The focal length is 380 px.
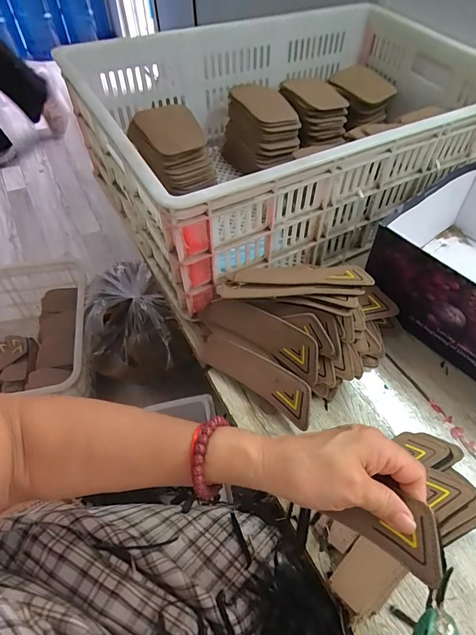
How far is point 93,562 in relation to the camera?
333 millimetres

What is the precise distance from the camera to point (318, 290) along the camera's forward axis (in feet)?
1.392

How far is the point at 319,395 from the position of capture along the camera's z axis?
0.440 metres

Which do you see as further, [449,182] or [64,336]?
[64,336]

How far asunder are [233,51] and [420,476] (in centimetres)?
77.1

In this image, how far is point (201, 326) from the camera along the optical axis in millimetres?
520

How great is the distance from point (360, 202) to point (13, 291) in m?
1.103

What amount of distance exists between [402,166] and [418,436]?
1.192 ft

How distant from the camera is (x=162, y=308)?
95.1cm

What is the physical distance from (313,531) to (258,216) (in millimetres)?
338

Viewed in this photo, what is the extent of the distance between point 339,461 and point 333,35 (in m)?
0.884

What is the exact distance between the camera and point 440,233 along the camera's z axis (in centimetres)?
64.3

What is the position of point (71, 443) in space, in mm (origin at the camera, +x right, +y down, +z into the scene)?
(-118, 91, 275)

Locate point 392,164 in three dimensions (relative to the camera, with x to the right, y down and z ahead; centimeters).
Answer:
(20.7, -20.1, 51.6)

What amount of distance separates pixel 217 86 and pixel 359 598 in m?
0.840

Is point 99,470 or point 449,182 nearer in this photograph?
point 99,470

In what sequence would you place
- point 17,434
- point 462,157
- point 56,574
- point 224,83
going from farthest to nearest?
point 224,83
point 462,157
point 56,574
point 17,434

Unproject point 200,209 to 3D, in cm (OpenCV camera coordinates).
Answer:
(-3.6, -10.5, 39.4)

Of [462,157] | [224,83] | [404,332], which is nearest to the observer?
[404,332]

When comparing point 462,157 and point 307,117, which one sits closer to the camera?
point 462,157

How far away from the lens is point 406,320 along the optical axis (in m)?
0.497

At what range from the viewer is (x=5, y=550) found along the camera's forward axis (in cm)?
35.9

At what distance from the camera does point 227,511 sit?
389 mm
